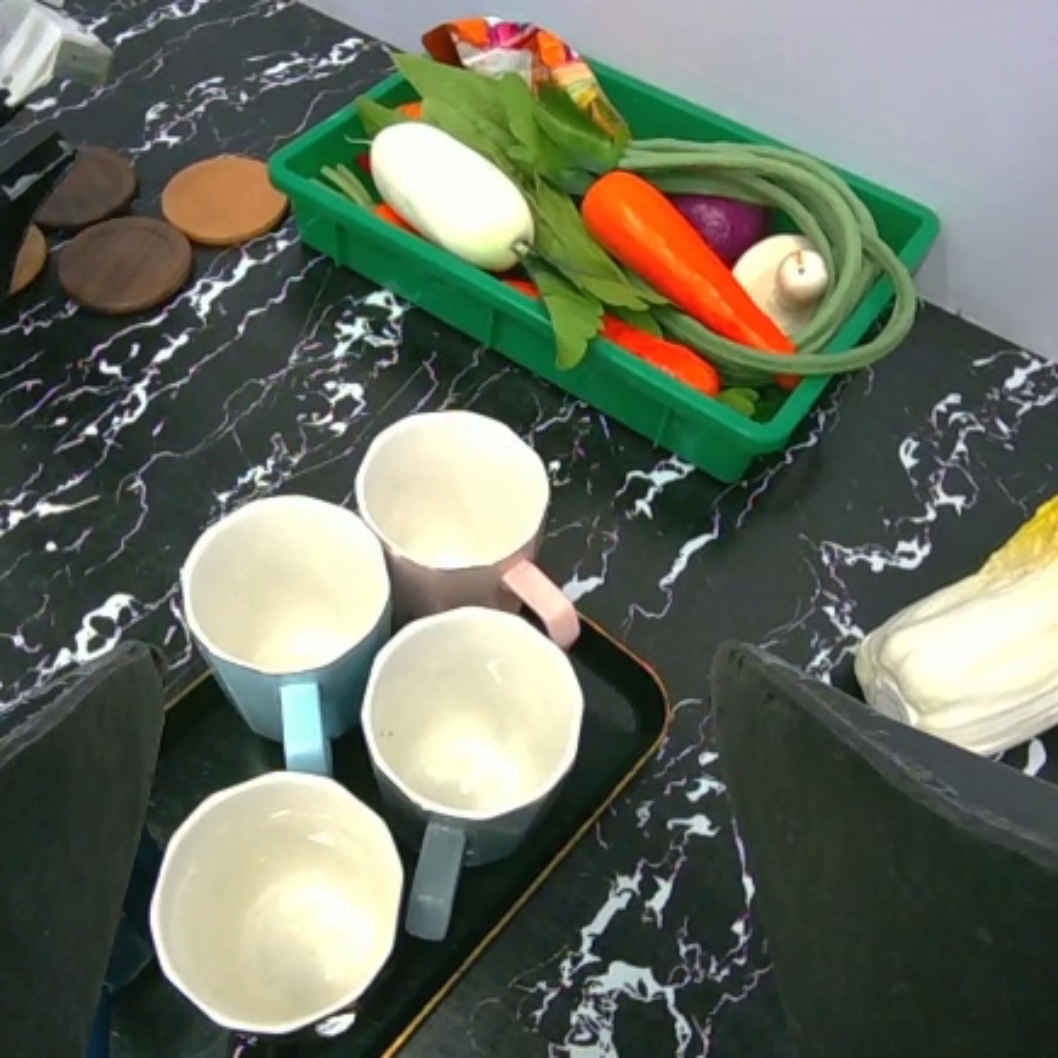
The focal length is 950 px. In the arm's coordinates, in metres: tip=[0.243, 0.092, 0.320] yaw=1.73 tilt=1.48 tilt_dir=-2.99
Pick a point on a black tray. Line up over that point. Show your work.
Black tray: pixel (168, 1049)
Spot straight below the gripper: (423, 1008)
Error right in the picture ≈ -0.106 m
Error up in the picture ≈ -0.015 m
Picture right, in the arm's axes = (cos(yaw), sin(yaw)) = (cos(1.73), sin(1.73)) = (-0.159, 0.987)
Picture up, in the arm's axes = (-sin(yaw), cos(yaw)) = (-0.987, -0.159)
Move = error right × picture right + error up × picture up = -0.106 × (-0.159, 0.987) + (-0.015) × (-0.987, -0.159) = (0.032, -0.102) m
New position = tip + move = (0.243, 0.092) + (0.032, -0.102) = (0.275, -0.010) m
Distance to move = √(0.032² + (-0.102)²) = 0.107 m
Lined up before the move (within 0.02 m)? 0.107 ≥ 0.02, so no
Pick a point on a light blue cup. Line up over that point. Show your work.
Light blue cup: pixel (287, 598)
Spot straight below the gripper: (423, 1008)
Error right in the picture ≈ -0.060 m
Error up in the picture ≈ 0.145 m
Picture right, in the arm's axes = (cos(yaw), sin(yaw)) = (cos(1.73), sin(1.73)) = (-0.159, 0.987)
Picture up, in the arm's axes = (-sin(yaw), cos(yaw)) = (-0.987, -0.159)
Move = error right × picture right + error up × picture up = -0.060 × (-0.159, 0.987) + 0.145 × (-0.987, -0.159) = (-0.134, -0.082) m
New position = tip + move = (0.243, 0.092) + (-0.134, -0.082) = (0.109, 0.010) m
Distance to move = √((-0.134)² + (-0.082)²) = 0.157 m
Lined up before the move (within 0.02 m)? 0.157 ≥ 0.02, so no
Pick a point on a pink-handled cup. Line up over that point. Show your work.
Pink-handled cup: pixel (450, 484)
Spot straight below the gripper: (423, 1008)
Error right in the picture ≈ 0.010 m
Error up in the picture ≈ 0.207 m
Picture right, in the arm's axes = (cos(yaw), sin(yaw)) = (cos(1.73), sin(1.73)) = (-0.159, 0.987)
Picture up, in the arm's axes = (-sin(yaw), cos(yaw)) = (-0.987, -0.159)
Move = error right × picture right + error up × picture up = 0.010 × (-0.159, 0.987) + 0.207 × (-0.987, -0.159) = (-0.206, -0.023) m
New position = tip + move = (0.243, 0.092) + (-0.206, -0.023) = (0.037, 0.069) m
Distance to move = √((-0.206)² + (-0.023)²) = 0.207 m
Lined up before the move (within 0.02 m)? 0.207 ≥ 0.02, so no
